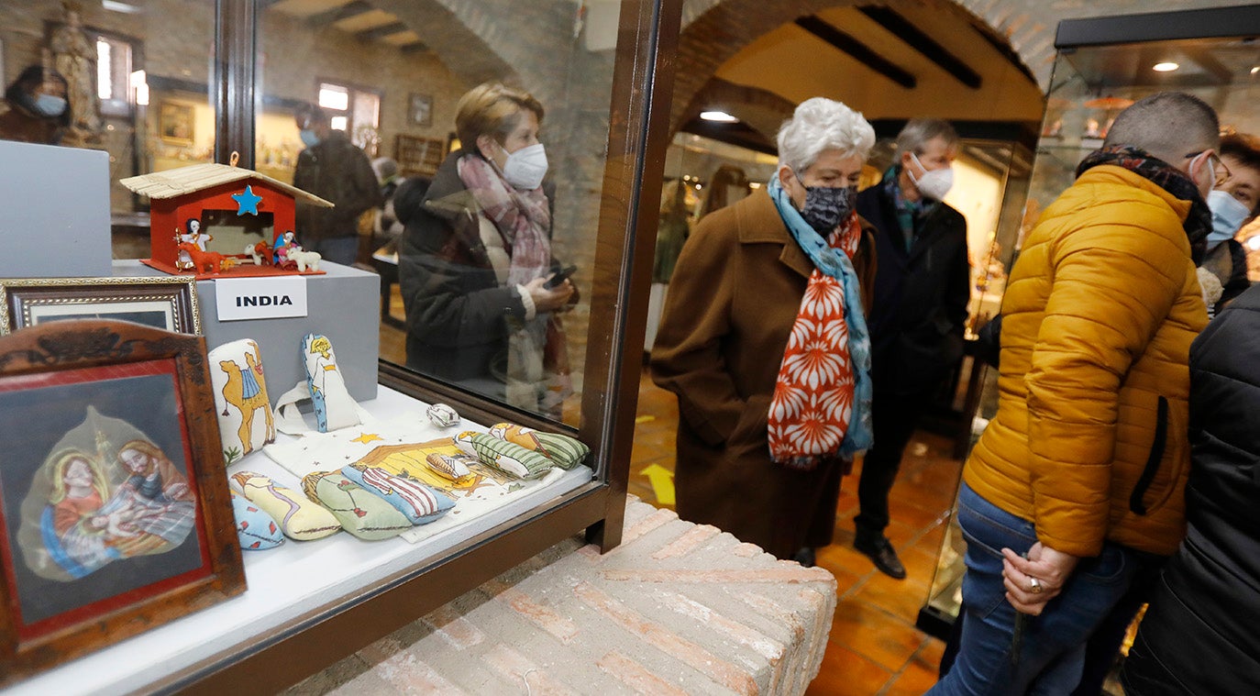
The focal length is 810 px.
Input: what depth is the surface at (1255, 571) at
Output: 974 millimeters.
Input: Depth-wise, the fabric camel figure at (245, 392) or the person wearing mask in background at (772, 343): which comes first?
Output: The fabric camel figure.
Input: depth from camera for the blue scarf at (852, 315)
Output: 1669 millimeters.
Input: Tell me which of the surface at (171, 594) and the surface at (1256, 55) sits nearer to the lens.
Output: The surface at (171, 594).
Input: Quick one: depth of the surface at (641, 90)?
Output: 996 millimeters.
